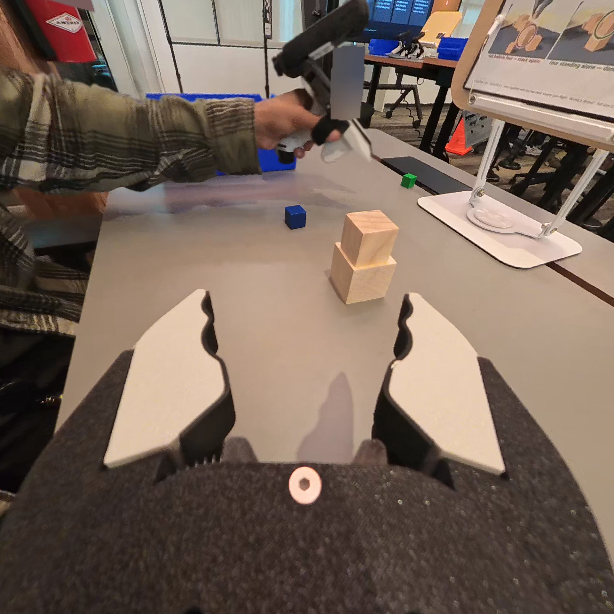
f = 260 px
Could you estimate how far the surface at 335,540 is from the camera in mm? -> About 42 millimeters
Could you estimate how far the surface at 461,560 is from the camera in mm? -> About 41 millimeters
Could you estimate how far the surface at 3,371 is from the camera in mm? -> About 242 millimeters
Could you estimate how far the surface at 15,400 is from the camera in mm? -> About 245 millimeters
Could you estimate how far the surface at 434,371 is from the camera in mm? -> About 79 millimeters
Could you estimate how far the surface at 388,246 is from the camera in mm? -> About 255 millimeters
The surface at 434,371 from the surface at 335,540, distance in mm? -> About 54 millimeters
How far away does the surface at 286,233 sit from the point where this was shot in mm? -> About 390 millimeters
